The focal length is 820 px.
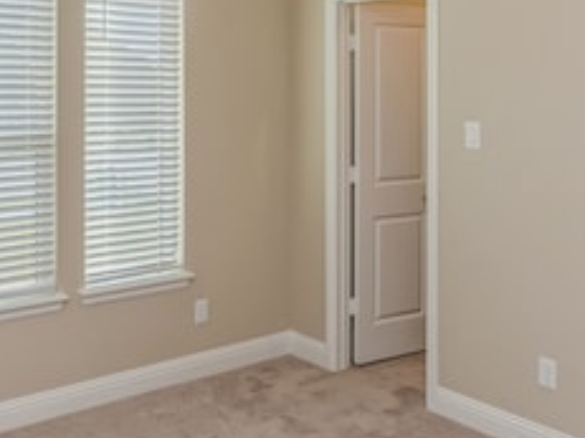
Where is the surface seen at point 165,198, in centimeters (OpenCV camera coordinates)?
(-66, -11, 420)

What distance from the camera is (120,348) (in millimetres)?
4111

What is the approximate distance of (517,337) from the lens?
149 inches

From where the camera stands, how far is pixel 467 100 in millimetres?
3819

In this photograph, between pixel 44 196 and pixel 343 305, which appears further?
pixel 343 305

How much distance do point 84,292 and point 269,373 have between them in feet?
3.86

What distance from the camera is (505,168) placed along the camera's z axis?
3719 mm

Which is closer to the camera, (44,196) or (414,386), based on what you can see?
(44,196)

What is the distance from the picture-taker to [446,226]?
3.99m

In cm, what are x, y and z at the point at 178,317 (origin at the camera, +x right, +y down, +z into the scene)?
(-60, 50, 433)

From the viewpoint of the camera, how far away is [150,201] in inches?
163

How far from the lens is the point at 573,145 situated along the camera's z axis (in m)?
3.46

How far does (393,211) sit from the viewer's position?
4.79 meters

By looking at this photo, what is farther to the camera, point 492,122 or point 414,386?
point 414,386

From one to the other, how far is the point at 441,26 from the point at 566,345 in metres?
1.50

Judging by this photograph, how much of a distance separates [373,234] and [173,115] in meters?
1.35

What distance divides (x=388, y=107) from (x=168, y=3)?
1.40m

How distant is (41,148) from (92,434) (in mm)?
1290

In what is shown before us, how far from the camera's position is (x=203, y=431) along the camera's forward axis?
3789mm

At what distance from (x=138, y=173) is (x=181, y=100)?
0.45m

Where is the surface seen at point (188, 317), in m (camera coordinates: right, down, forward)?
(-0.56, 0.50, 4.38)
